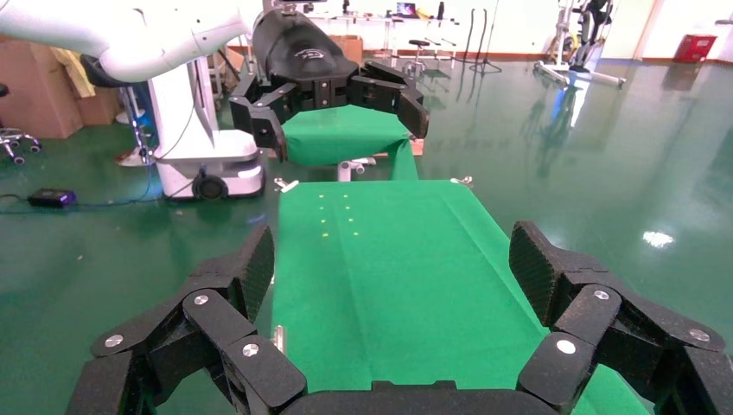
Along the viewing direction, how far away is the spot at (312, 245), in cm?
82.8 cm
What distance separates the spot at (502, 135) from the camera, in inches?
103.5 in
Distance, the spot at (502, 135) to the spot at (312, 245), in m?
2.174 m
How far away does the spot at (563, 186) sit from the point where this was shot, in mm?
2064 mm
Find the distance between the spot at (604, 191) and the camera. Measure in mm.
2020 mm
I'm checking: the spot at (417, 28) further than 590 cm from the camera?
no
